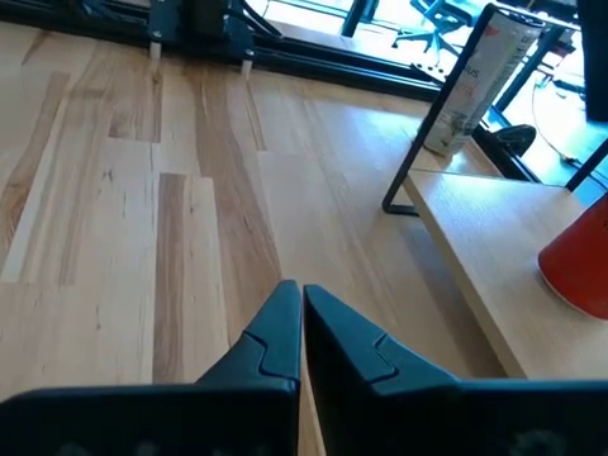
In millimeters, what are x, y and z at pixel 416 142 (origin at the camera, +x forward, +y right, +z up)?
(351, 93, 71)

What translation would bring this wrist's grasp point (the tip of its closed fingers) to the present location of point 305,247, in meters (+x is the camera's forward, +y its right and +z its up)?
(0.216, -0.001, 0.003)

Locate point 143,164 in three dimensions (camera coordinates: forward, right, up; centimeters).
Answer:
(33.1, -13.3, 5.3)

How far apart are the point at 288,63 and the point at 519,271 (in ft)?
1.212

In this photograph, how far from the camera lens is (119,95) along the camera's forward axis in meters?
0.388

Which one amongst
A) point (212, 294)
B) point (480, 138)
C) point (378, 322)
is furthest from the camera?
point (480, 138)

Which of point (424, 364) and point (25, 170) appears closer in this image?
point (424, 364)

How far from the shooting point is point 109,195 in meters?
0.296

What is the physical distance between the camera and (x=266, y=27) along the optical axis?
53.6 cm

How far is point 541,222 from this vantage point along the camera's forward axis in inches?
14.73

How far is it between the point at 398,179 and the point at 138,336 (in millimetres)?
252

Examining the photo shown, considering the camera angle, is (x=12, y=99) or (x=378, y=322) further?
(x=12, y=99)

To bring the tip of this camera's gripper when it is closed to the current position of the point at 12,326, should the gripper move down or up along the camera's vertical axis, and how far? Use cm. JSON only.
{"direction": "down", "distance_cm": 3.4}

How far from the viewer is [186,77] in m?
0.452

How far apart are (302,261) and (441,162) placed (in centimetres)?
26.6

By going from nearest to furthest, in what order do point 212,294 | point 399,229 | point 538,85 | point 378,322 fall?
point 212,294, point 378,322, point 399,229, point 538,85

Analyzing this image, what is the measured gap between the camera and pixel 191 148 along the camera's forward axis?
0.366m

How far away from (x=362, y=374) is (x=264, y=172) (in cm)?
32.5

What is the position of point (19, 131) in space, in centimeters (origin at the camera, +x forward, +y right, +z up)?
(31.0, -22.8, 7.8)

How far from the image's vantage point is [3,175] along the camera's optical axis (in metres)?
0.275

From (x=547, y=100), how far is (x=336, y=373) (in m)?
4.393

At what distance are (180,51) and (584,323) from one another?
1.539 feet

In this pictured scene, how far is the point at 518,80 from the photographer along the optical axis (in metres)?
3.193

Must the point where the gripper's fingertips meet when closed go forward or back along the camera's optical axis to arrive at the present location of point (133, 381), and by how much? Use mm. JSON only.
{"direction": "forward", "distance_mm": 102}

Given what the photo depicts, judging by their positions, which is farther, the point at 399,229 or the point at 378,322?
the point at 399,229

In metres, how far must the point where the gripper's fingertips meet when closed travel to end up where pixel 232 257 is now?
0.191

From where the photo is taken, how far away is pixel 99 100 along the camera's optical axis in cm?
37.1
